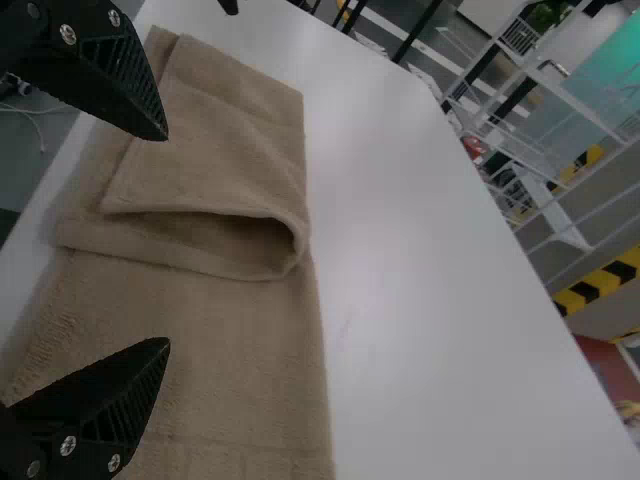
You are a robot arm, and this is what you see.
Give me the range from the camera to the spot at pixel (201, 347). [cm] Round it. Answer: About 24 cm.
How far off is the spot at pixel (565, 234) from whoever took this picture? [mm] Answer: I'd say 1858 mm.
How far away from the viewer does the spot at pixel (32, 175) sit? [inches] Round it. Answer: 46 in.
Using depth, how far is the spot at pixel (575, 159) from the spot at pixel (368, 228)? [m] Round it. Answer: Straight line: 2.32 m.
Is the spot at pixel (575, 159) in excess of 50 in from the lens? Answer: yes
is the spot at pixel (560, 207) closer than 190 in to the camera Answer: yes
